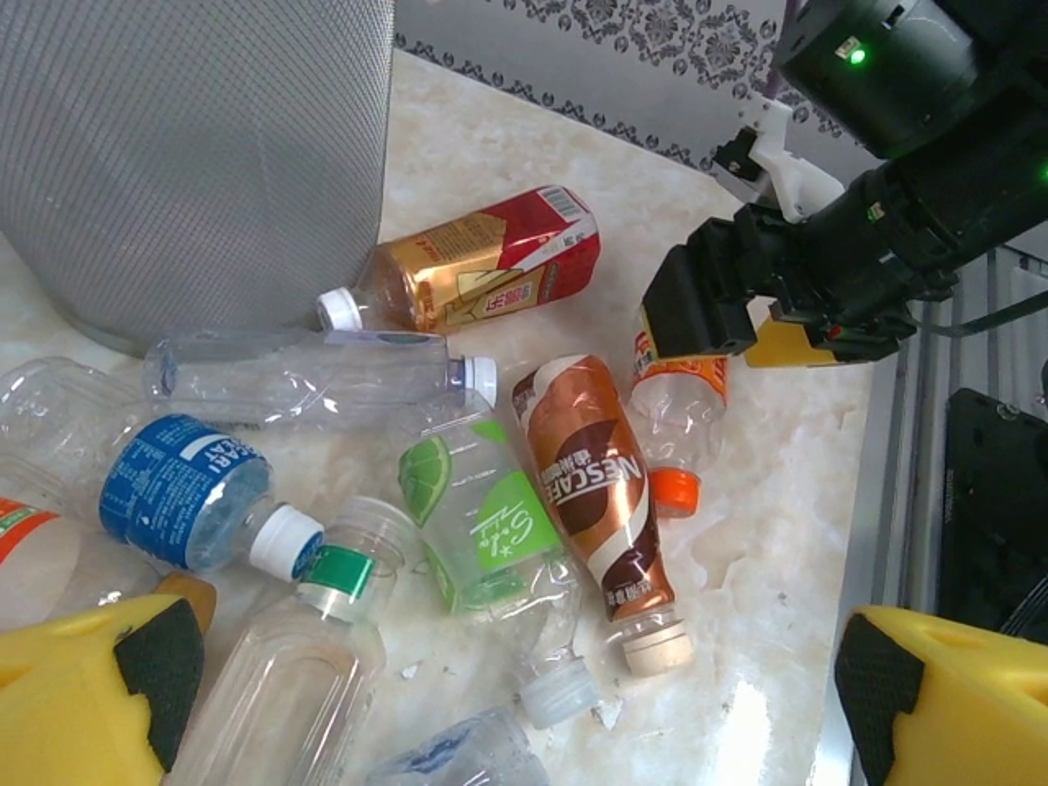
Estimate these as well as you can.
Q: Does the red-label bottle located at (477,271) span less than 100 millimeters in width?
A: Yes.
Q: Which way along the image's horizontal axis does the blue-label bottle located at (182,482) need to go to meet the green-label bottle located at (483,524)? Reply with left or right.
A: Right.
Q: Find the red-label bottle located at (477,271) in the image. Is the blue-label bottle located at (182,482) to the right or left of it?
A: Left.
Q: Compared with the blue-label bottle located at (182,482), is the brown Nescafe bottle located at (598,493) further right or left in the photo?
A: Right.
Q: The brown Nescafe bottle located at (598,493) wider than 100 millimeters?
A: No.
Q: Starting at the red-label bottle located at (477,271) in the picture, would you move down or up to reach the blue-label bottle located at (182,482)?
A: Down.
